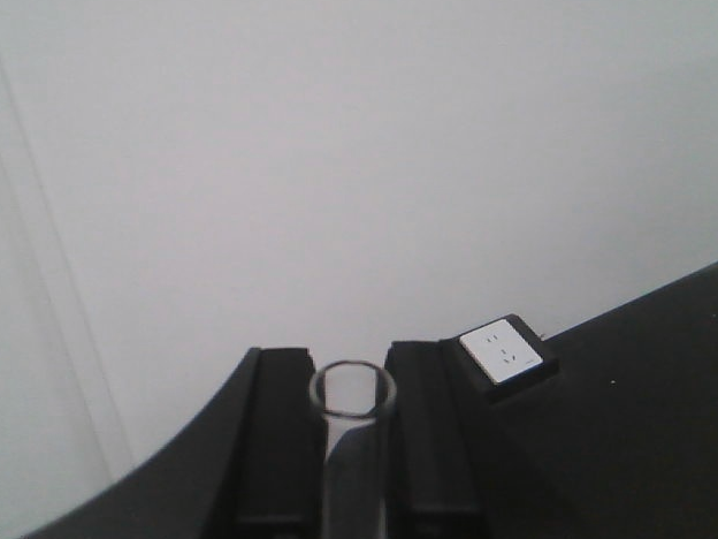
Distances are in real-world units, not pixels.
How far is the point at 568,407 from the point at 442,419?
0.724 meters

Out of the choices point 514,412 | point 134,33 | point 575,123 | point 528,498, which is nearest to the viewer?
point 528,498

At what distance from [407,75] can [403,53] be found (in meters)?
0.028

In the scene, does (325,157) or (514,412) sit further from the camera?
(514,412)

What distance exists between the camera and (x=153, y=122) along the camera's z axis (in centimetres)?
60.0

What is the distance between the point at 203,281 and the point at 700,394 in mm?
629

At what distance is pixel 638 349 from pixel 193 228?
25.91 inches

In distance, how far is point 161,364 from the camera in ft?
2.140

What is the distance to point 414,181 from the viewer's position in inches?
30.12

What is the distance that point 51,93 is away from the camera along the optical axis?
0.552m

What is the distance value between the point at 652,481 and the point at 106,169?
65.3 centimetres

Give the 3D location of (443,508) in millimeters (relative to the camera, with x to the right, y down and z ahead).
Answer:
(11, 31, 77)

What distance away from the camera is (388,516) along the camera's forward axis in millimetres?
92

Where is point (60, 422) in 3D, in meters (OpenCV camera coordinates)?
(-0.319, 0.163, 0.612)

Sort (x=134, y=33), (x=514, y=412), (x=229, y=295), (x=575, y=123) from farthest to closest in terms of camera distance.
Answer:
1. (x=575, y=123)
2. (x=514, y=412)
3. (x=229, y=295)
4. (x=134, y=33)

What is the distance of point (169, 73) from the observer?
599mm

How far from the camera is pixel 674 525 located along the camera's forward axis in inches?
21.55

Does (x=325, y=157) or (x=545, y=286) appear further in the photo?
(x=545, y=286)

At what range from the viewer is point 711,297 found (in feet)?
3.210

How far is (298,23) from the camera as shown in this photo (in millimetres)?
655

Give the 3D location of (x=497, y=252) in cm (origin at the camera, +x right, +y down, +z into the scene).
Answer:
(20.8, -2.5, 85.4)

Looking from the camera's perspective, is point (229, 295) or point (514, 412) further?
point (514, 412)

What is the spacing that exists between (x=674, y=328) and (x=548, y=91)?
0.416 metres
